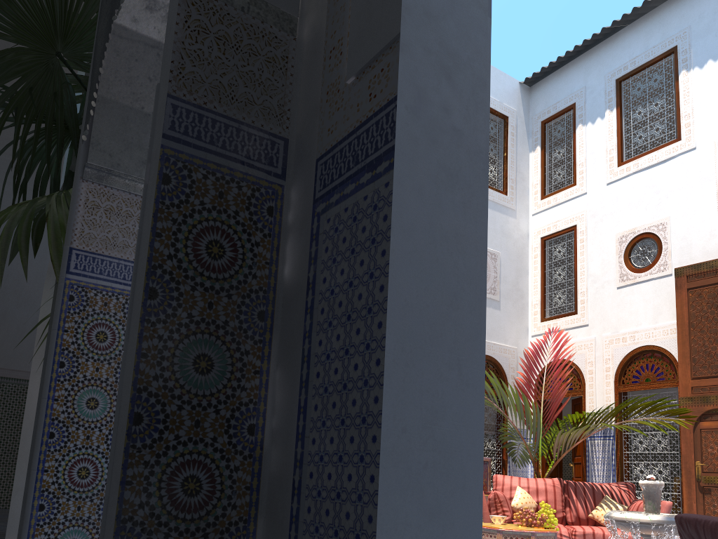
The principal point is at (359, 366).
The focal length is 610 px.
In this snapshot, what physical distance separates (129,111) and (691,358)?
185 inches

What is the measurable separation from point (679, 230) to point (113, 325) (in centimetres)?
512

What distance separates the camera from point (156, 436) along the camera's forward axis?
1.11 meters

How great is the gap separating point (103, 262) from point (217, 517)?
133 cm

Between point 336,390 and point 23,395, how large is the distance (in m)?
6.42

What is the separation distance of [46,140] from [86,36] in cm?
55

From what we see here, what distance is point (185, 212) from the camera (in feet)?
3.90

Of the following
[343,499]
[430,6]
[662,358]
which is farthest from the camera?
[662,358]

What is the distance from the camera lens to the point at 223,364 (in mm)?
1194

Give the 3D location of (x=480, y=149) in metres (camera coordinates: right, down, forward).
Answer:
(0.15, -0.27, 0.78)

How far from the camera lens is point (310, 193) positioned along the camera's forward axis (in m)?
1.24

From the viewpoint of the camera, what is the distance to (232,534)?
116cm

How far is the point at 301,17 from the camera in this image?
140 centimetres

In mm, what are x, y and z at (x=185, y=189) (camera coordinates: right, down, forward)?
(-337, -345, 1194)

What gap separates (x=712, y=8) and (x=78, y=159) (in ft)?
19.4

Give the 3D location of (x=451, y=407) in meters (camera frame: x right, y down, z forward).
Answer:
(0.10, 0.05, 0.70)

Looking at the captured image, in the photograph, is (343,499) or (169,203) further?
(169,203)

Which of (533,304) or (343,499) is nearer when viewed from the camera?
(343,499)

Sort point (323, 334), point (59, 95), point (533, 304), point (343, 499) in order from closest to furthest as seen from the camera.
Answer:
point (343, 499) < point (323, 334) < point (59, 95) < point (533, 304)

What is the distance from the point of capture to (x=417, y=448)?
0.67 m

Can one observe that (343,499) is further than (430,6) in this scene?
Yes

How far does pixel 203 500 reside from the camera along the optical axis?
1.14 m

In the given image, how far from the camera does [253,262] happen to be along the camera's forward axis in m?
1.26
